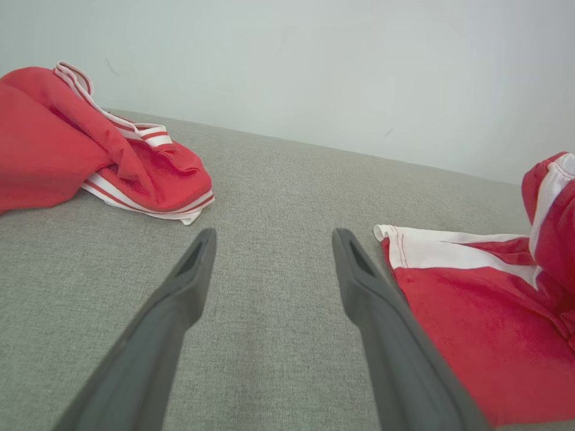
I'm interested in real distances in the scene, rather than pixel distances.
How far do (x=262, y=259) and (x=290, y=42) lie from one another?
45.3 centimetres

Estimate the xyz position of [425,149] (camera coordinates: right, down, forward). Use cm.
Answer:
(30.9, -14.8, 67.4)

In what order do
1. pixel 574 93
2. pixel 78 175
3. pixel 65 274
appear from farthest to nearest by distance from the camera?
pixel 574 93
pixel 78 175
pixel 65 274

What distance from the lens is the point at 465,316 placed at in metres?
0.220

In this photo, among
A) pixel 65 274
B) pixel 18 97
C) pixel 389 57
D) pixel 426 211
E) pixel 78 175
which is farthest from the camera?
pixel 389 57

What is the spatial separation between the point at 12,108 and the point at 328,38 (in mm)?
484

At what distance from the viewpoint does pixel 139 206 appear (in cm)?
21.5

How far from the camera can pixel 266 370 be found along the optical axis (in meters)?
0.172

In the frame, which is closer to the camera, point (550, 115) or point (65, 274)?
point (65, 274)

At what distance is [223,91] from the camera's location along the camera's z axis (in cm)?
55.6

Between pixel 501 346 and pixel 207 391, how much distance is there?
0.644 feet

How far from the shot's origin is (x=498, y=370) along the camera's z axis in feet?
0.635

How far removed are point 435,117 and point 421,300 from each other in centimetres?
53.3

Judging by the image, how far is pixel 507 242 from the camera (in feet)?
0.900

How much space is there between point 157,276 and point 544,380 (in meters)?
0.264

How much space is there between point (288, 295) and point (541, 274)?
203 millimetres

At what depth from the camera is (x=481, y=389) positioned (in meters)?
0.181

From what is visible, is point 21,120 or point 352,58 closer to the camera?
point 21,120

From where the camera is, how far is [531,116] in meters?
0.648

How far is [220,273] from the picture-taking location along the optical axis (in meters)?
0.208

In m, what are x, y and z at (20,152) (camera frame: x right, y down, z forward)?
(-0.187, -0.044, 0.187)

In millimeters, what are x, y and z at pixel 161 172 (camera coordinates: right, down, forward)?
(-100, -34, 225)

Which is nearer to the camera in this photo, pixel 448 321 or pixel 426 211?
pixel 448 321
